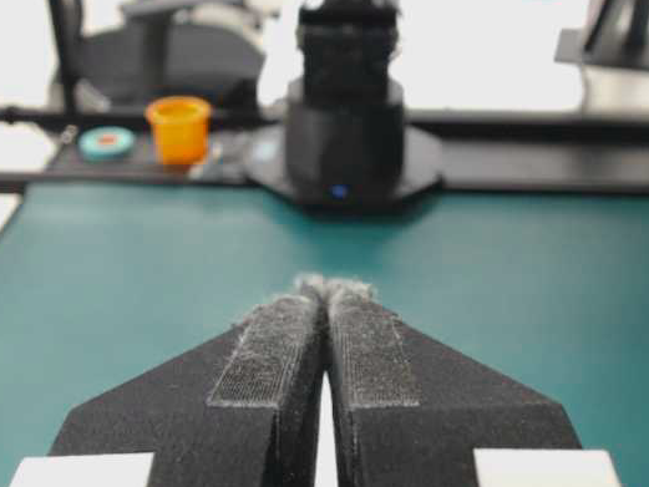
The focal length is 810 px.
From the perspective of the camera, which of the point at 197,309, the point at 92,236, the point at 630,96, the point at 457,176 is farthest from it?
the point at 630,96

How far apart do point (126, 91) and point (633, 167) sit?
659 mm

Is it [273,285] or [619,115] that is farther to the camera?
[619,115]

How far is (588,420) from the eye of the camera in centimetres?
53.9

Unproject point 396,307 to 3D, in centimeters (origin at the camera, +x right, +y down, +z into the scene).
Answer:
(5.8, 5.1, 65.1)

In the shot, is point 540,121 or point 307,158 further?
point 540,121

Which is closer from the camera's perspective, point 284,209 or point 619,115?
point 284,209

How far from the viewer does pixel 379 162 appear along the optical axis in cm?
77.3

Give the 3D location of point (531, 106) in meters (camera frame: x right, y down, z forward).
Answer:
(0.268, -0.178, 1.055)

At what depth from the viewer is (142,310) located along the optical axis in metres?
0.639

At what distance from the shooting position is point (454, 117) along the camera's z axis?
930 mm

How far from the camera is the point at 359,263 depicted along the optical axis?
2.316 feet

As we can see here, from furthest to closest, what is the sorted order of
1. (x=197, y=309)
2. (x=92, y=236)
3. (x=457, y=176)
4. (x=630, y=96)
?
(x=630, y=96) > (x=457, y=176) > (x=92, y=236) > (x=197, y=309)

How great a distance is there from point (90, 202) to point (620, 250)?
504mm

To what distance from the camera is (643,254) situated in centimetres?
72.7

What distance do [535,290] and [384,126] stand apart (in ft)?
0.682

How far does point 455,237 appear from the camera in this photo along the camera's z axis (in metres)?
0.748

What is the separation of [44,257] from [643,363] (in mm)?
498

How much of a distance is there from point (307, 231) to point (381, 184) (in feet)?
0.288

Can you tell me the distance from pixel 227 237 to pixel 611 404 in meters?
0.362

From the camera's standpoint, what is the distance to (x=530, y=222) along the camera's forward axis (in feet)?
2.541

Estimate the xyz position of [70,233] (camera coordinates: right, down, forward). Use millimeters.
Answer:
(-232, -9, 743)

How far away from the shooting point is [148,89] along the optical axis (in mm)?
1113
